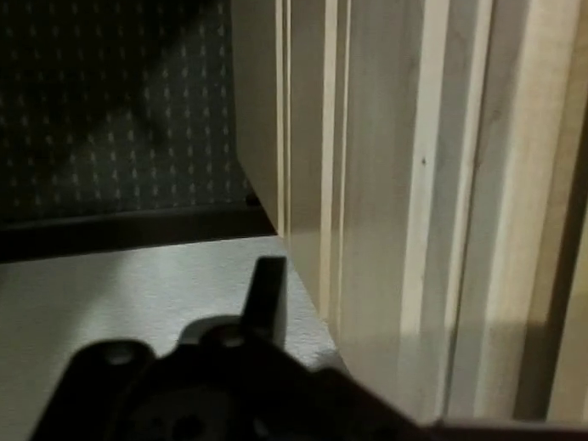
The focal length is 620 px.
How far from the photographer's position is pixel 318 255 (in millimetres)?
471

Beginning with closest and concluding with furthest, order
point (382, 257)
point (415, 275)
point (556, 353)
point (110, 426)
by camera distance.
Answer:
1. point (110, 426)
2. point (556, 353)
3. point (415, 275)
4. point (382, 257)

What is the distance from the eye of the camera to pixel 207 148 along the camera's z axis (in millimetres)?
922

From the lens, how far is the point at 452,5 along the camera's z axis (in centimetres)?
22.6

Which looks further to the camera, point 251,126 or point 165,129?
point 165,129

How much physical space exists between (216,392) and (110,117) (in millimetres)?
830

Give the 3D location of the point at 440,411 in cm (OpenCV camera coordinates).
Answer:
(6.6, 8.6, 27.8)

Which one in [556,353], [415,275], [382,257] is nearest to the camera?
[556,353]

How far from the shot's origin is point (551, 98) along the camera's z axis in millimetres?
192

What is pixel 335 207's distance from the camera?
0.414 meters

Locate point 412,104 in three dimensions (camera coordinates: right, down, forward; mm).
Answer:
(53, -52, 273)

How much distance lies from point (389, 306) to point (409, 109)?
0.110 meters

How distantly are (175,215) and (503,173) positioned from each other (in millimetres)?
782

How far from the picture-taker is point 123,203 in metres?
0.938

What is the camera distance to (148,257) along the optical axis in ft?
2.808

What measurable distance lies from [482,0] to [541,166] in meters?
0.060

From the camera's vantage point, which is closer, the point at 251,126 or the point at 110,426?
the point at 110,426

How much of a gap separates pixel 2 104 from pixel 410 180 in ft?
2.399

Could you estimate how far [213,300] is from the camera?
0.761 metres

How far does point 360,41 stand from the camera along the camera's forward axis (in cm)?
33.1

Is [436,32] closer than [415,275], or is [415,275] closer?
[436,32]

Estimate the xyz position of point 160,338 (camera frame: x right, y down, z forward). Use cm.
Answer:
(-14.1, 12.6, 68.2)

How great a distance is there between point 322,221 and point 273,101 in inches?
6.78
